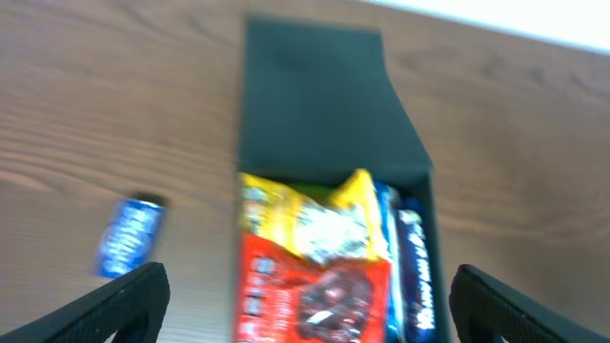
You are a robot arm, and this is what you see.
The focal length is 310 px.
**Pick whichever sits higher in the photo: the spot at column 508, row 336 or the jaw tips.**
In the photo, the jaw tips appear higher than the spot at column 508, row 336.

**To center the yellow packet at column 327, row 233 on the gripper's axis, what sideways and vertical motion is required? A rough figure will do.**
Shift 1 inch right and 5 inches down.

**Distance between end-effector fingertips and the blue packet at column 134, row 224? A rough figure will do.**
About 11 inches from the blue packet at column 134, row 224.

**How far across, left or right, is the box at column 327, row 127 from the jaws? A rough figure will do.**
For the box at column 327, row 127: 1 inch right.

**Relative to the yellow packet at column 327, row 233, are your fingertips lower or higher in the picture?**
The fingertips are lower in the picture.

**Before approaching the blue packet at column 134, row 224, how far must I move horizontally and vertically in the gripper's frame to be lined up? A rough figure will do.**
The gripper should go 7 inches left and 4 inches down.

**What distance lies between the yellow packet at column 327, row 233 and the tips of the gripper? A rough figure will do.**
Roughly 8 inches.

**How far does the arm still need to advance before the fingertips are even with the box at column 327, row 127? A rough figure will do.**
10 inches or so.

